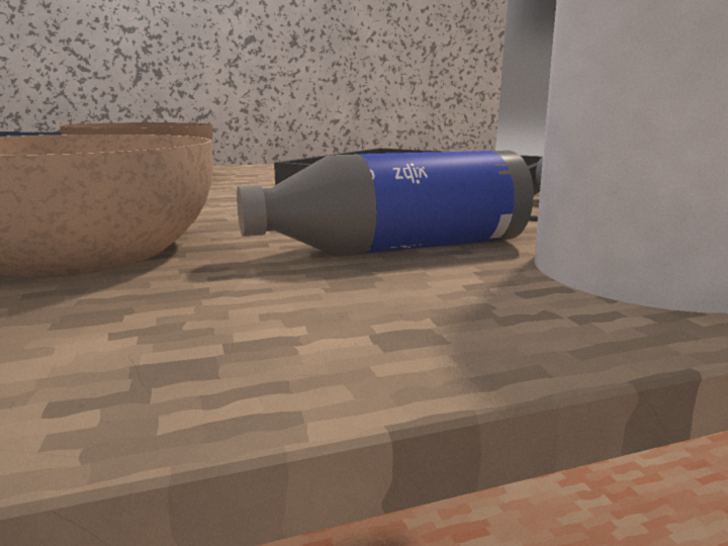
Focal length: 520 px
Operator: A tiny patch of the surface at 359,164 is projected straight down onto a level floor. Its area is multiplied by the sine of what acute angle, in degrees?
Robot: 62°
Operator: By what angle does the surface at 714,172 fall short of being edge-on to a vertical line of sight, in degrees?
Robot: 1°
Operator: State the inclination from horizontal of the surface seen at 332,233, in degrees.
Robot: 69°
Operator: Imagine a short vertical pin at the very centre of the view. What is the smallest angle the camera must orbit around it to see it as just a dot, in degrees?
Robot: 72°
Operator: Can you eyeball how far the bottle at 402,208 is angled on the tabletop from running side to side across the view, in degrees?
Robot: 20°
